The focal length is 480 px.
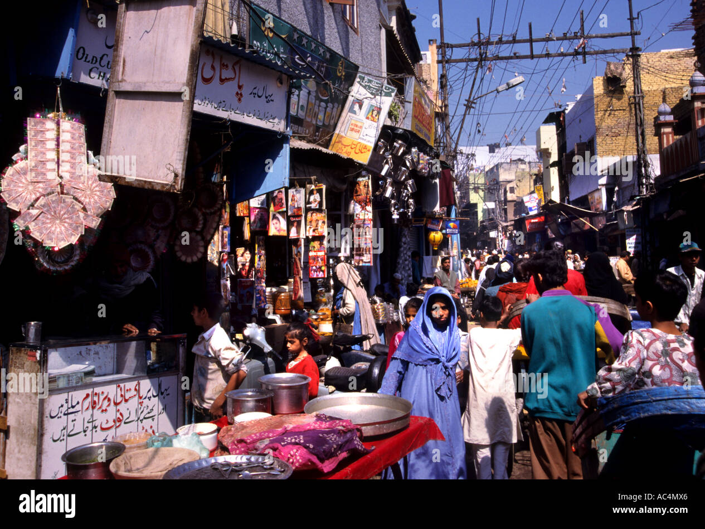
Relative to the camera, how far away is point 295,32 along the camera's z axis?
27.2 feet

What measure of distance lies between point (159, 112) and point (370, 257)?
6.26m

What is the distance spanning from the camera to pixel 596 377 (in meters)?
2.90

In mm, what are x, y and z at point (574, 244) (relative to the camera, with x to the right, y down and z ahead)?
(12987, -1136, 28119)

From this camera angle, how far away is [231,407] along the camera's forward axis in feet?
10.5

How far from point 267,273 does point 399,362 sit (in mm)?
5089

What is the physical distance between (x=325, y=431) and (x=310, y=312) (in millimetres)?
5796

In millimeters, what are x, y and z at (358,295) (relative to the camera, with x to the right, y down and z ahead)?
(101, 557, 8742)

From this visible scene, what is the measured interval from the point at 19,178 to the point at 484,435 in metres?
4.28

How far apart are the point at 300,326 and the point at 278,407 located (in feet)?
4.70

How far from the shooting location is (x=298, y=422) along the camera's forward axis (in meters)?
2.84

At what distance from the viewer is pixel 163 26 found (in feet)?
12.3

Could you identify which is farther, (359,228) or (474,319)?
(474,319)

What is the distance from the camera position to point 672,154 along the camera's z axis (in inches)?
579

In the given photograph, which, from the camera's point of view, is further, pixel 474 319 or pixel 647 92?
pixel 647 92

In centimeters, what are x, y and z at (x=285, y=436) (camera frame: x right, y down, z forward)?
(-36, 91, 255)

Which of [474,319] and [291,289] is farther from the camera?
[474,319]

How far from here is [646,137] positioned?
24.0 metres

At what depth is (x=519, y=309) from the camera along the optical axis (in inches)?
209

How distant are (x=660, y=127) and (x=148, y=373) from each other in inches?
704

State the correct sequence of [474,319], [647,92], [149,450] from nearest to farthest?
[149,450], [474,319], [647,92]

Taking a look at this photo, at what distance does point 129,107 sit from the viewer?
3.77 meters
